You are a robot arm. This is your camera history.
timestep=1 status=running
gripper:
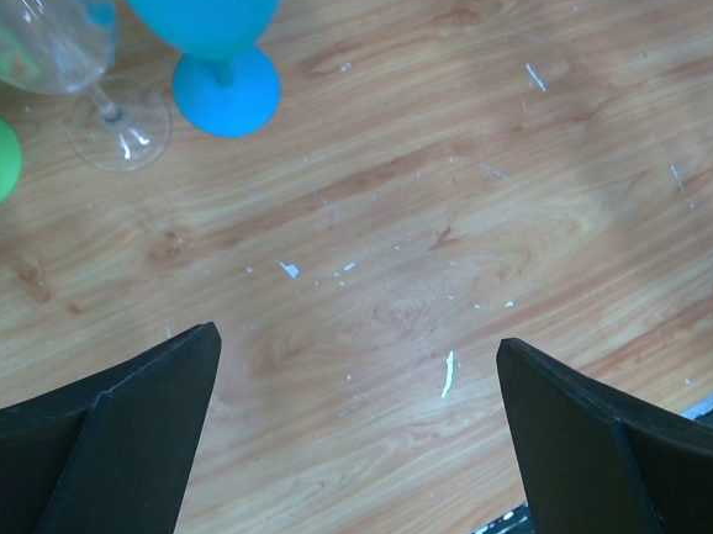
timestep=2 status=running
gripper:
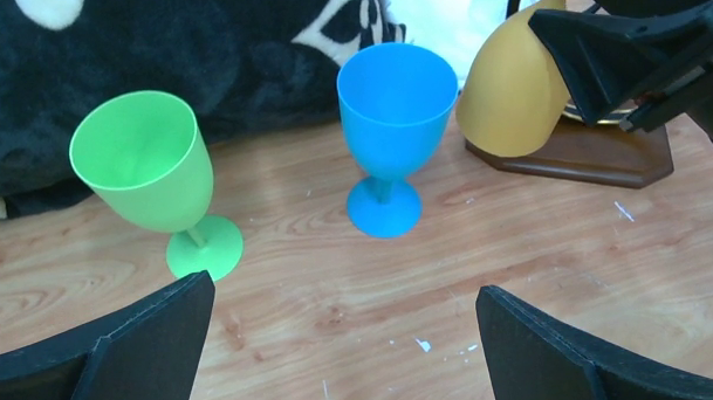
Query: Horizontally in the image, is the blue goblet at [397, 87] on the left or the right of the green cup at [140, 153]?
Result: right
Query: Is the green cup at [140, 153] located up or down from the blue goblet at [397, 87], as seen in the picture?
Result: down
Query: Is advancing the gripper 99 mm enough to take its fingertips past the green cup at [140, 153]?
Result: no
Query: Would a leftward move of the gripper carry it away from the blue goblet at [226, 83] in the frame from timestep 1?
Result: no
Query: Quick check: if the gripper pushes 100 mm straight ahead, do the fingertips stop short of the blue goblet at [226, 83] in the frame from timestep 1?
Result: yes
